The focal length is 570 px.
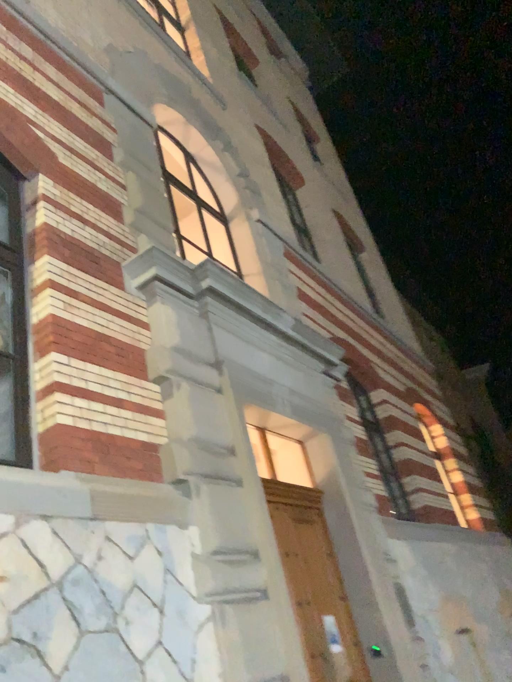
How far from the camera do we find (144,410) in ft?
13.0

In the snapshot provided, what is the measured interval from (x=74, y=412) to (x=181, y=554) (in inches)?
42.2

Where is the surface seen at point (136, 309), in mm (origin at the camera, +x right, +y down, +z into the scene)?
(-932, -196, 4445)

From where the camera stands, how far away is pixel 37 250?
4141 millimetres

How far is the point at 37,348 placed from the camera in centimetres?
374

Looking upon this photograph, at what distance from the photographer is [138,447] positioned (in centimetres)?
374

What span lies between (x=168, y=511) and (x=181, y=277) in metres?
2.06

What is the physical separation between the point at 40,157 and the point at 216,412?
2446 mm

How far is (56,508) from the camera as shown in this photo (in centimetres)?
285

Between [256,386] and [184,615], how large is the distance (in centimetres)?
209

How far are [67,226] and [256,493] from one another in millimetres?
2497

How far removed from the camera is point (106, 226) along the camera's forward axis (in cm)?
471

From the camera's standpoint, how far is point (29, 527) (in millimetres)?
2678

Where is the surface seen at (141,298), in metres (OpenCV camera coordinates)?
(-0.91, -0.29, 4.54)

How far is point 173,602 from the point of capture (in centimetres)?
319

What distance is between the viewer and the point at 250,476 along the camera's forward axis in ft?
14.3

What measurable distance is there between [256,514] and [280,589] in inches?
20.8

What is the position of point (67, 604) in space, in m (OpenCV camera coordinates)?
(-0.88, 1.26, 2.63)
